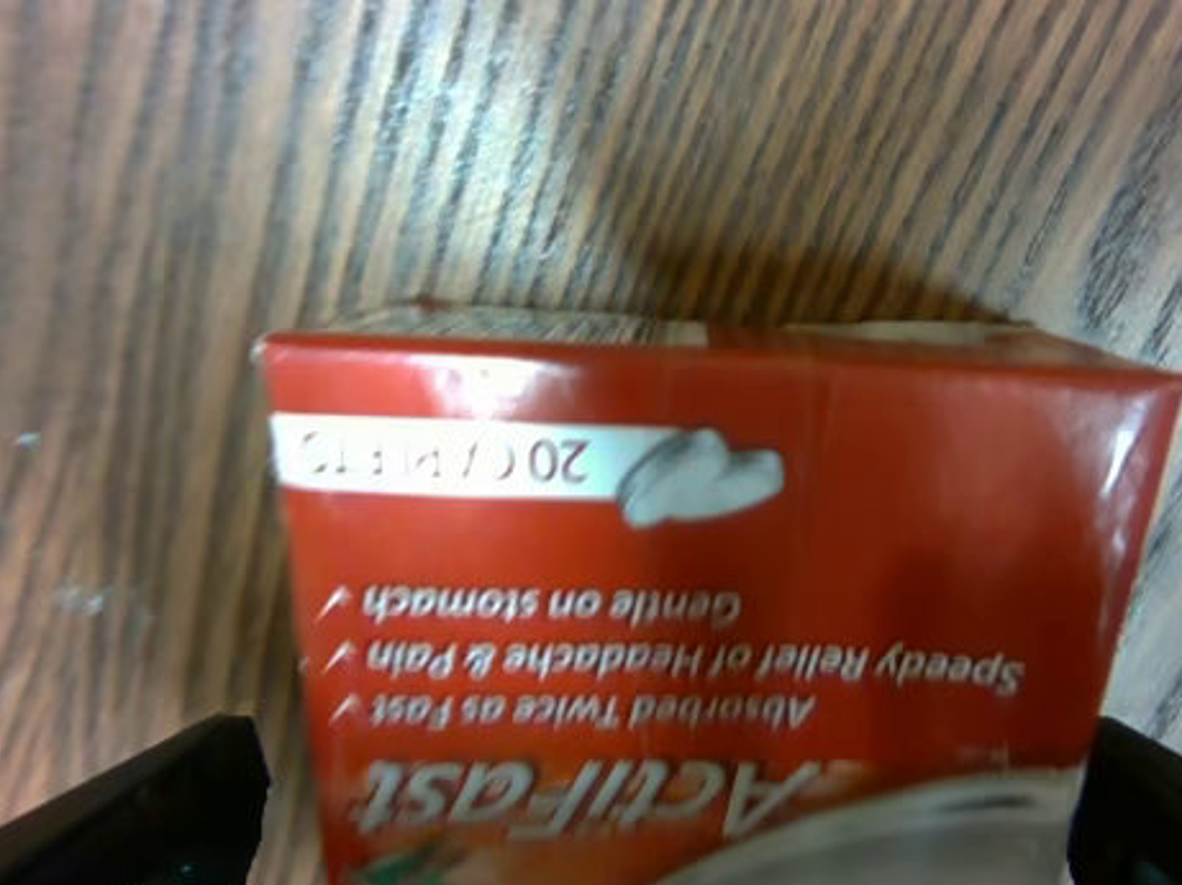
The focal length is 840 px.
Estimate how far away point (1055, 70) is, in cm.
8.2
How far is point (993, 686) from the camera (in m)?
0.069
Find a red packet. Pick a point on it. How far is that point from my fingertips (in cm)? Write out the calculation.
Where the fingertips would meet: at (647, 763), depth ~ 9.5 cm
Red packet: at (716, 565), depth ~ 6.6 cm
Ahead = object depth - fingertip depth = 6.6 - 9.5 = -2.9 cm
Right of the fingertips ~ 0.6 cm
Down from the fingertips ~ -2.6 cm
Total distance = sqrt(ahead**2 + right**2 + down**2) = sqrt((-2.9)**2 + 0.6**2 + (-2.6)**2) = 3.9 cm
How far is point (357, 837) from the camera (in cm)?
7.3
